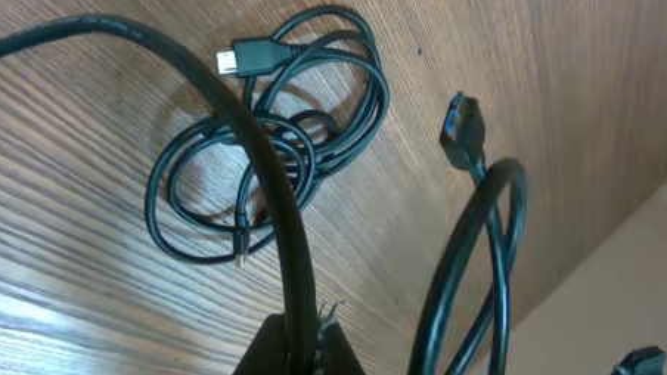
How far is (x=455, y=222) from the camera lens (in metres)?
0.533

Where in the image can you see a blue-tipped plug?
[464, 127]

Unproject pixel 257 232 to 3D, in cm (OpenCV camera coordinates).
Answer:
(-5.7, 3.3, 35.7)

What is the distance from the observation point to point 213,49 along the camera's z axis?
0.256 m

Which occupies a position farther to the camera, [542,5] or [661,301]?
[661,301]

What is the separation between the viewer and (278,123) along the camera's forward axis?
279 mm

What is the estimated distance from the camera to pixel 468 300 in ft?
2.260

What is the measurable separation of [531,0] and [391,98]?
0.144 meters

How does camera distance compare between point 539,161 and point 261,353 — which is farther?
point 539,161

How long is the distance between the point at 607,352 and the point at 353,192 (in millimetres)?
669

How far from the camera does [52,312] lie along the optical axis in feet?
0.973

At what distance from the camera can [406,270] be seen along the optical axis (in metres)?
0.536

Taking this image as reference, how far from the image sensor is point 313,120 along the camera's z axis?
1.073ft

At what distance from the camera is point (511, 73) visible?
429mm

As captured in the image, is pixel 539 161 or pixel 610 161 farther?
pixel 610 161

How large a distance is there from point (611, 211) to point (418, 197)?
522 mm

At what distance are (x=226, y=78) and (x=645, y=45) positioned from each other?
49.7 centimetres

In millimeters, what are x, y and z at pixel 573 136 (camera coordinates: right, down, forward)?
(279, -60, 571)
